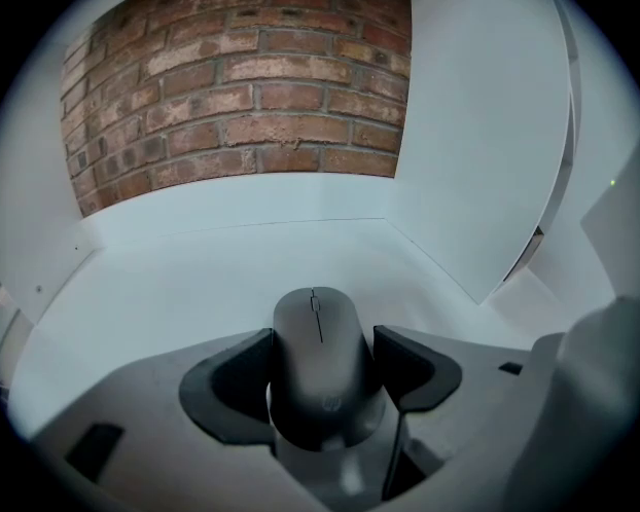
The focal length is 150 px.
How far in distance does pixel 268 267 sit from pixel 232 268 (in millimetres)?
40

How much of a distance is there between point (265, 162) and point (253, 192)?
0.090m

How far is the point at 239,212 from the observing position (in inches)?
9.20

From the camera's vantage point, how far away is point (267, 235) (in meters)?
0.222

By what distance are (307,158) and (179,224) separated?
263 millimetres

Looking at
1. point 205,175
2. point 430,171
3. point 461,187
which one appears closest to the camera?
point 461,187

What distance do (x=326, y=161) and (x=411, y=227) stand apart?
207 millimetres

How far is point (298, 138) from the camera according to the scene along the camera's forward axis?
0.819 feet

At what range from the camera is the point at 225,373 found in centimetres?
4.9

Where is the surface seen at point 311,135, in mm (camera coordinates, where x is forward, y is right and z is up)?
(250, -17, 229)

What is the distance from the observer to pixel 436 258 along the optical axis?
0.191m

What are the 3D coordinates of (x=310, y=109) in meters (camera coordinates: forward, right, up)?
(0.220, -0.019, 0.267)

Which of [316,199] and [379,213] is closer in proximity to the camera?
[316,199]

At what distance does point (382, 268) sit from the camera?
0.172m

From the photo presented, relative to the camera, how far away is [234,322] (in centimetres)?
10.6

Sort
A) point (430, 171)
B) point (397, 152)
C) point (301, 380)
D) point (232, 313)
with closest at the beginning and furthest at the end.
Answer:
point (301, 380) → point (232, 313) → point (430, 171) → point (397, 152)

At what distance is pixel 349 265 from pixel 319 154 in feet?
0.780

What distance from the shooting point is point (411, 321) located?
0.369ft

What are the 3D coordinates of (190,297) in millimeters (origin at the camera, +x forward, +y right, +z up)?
(118, -119, -39)

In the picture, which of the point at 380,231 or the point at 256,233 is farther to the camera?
the point at 380,231

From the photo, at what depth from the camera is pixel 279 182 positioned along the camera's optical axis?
0.223 m

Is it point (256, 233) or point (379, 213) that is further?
point (379, 213)

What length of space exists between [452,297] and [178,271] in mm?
301
